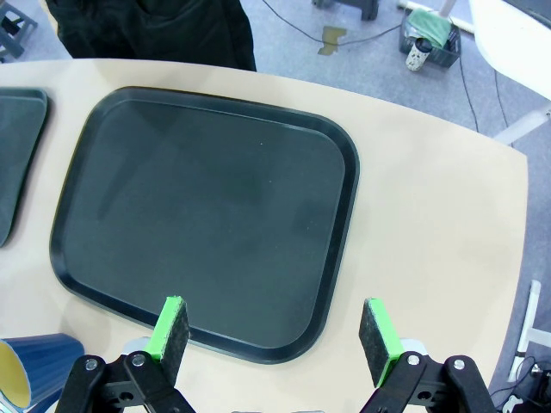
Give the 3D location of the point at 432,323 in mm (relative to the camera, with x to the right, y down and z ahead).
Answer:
(174, 122, 301)

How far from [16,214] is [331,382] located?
483 millimetres

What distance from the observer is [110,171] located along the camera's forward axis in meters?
0.343

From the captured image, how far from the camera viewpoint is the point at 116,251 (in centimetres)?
32.8

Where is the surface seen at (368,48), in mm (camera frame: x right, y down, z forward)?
(450, -805, 1319)

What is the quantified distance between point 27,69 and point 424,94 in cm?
147.4

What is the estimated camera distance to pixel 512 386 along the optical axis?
3.373ft

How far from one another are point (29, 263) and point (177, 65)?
345 millimetres

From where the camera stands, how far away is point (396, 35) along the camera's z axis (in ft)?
4.341

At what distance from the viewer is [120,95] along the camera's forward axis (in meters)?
0.351

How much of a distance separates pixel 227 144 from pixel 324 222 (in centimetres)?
13.6

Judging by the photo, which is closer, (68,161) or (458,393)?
(458,393)

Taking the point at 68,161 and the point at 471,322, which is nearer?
the point at 471,322

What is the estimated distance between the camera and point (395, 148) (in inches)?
13.08

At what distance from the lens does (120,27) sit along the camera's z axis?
0.384 metres

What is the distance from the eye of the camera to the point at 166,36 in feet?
1.339

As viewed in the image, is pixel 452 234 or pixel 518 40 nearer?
pixel 452 234
